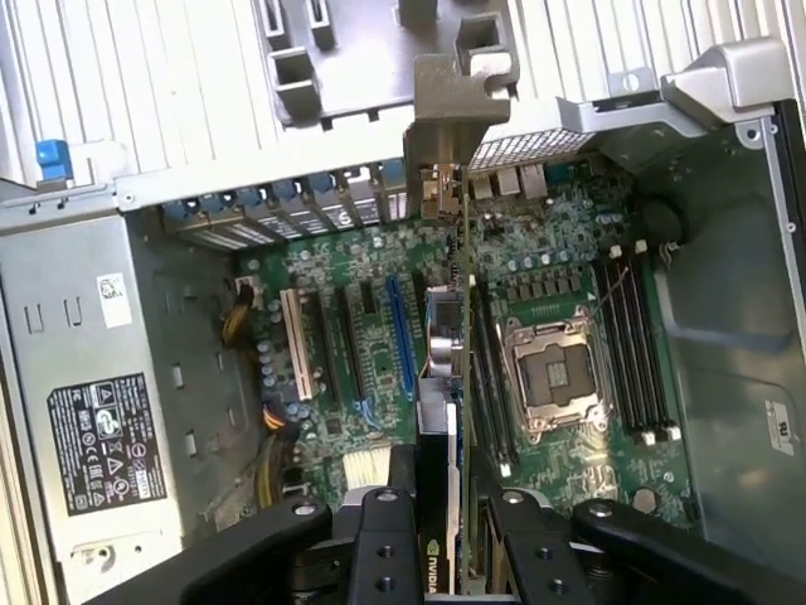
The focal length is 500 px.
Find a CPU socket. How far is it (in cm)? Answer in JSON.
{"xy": [552, 359], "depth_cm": 39.3}
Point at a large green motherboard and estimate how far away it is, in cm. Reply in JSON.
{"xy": [535, 248], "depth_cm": 39.4}
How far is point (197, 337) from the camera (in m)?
0.31
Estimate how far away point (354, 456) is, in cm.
38.9
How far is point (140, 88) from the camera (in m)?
0.41
